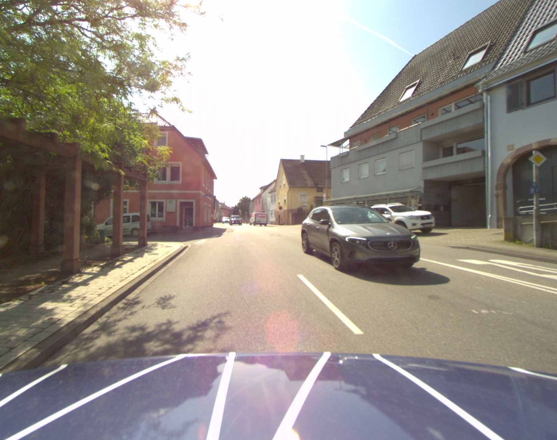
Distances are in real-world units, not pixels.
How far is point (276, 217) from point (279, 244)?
3424cm

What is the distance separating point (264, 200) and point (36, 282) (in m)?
54.4

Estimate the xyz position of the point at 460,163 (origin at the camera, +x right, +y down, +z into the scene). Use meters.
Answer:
(10.20, -3.28, 18.15)

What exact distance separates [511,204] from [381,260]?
42.7 feet

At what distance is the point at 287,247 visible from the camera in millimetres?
12424

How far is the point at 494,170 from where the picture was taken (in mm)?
16472

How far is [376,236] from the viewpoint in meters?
7.27

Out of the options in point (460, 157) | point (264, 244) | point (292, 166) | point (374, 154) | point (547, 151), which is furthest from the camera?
point (292, 166)

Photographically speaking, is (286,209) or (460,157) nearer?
(460,157)

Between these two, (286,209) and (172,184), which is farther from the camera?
(286,209)

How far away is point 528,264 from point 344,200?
17267 millimetres

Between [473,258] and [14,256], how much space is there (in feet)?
46.9

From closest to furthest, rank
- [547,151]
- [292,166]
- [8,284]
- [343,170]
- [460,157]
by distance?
[8,284] → [547,151] → [460,157] → [343,170] → [292,166]

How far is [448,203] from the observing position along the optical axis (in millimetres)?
21014

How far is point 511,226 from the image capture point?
1207 cm

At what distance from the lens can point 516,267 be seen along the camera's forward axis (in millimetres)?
9245

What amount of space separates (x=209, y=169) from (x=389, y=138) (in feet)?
49.7

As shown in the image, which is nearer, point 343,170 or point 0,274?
point 0,274

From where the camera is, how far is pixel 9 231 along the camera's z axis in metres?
6.95

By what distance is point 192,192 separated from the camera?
2102 centimetres

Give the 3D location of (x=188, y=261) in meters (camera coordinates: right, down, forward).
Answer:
(-3.09, 1.40, 9.09)

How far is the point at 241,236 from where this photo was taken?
17753mm

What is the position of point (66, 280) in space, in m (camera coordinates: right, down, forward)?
(-4.73, 1.34, 5.57)
